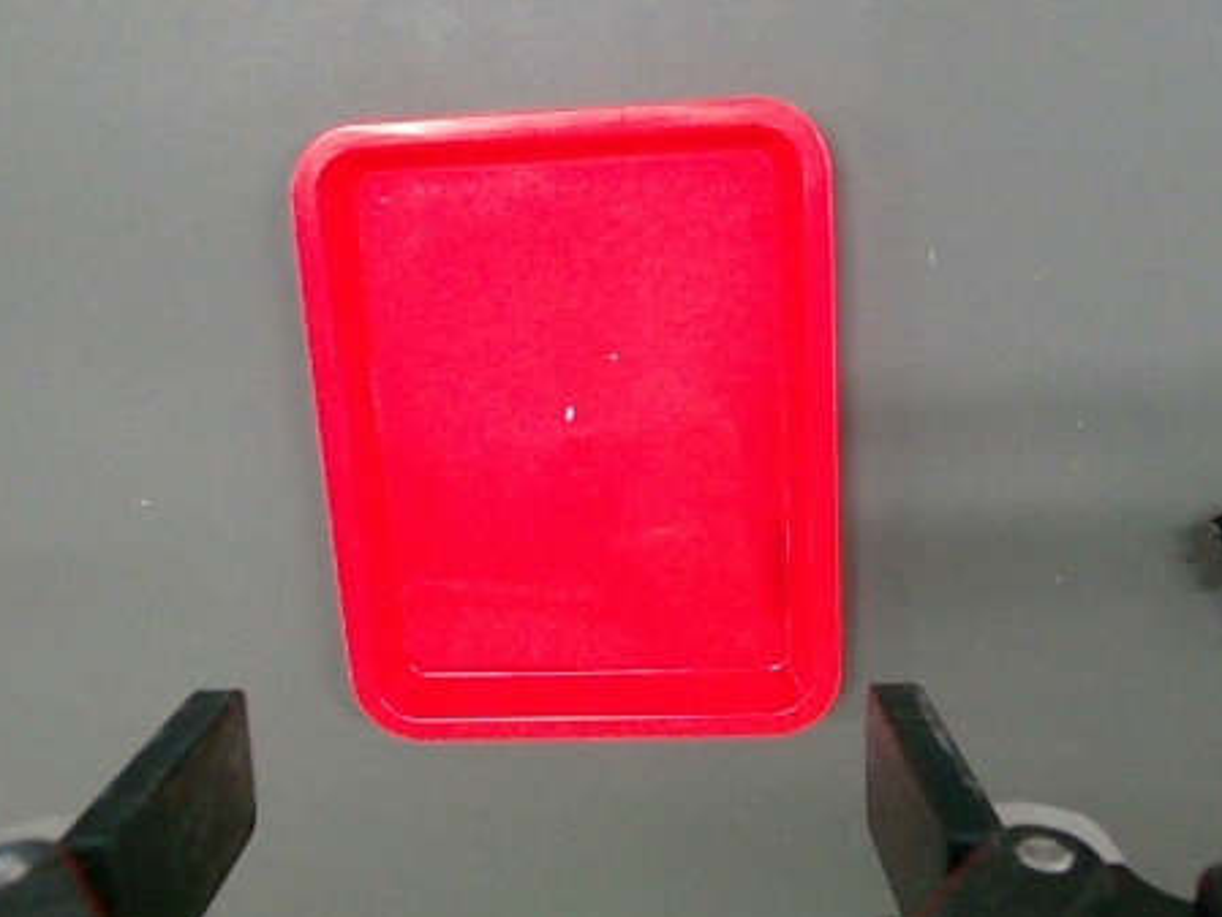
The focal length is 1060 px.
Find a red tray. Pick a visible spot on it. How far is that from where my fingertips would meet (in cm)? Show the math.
Where the fingertips would meet: pixel (562, 756), depth: about 16.4 cm
Red tray: pixel (570, 306), depth: about 55.0 cm
Ahead = object depth - fingertip depth = 55.0 - 16.4 = 38.6 cm
Right of the fingertips: about -2.0 cm
Down from the fingertips: about -8.9 cm
Distance = sqrt(ahead^2 + right^2 + down^2) = sqrt(38.6^2 + (-2.0)^2 + (-8.9)^2) = 39.7 cm
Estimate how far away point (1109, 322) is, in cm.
53.4
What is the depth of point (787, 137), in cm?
50.5
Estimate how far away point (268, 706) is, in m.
0.61
